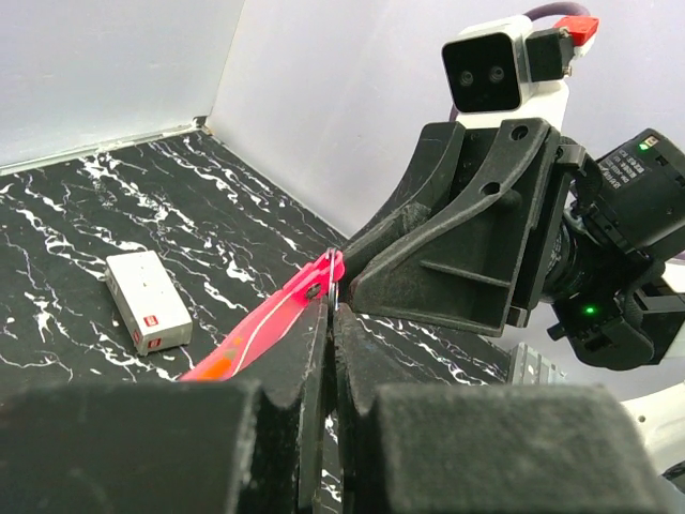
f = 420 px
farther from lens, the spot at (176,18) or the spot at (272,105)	The spot at (272,105)
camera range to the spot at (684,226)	23.4 cm
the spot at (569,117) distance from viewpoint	57.3 cm
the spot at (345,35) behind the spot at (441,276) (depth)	50.3 cm
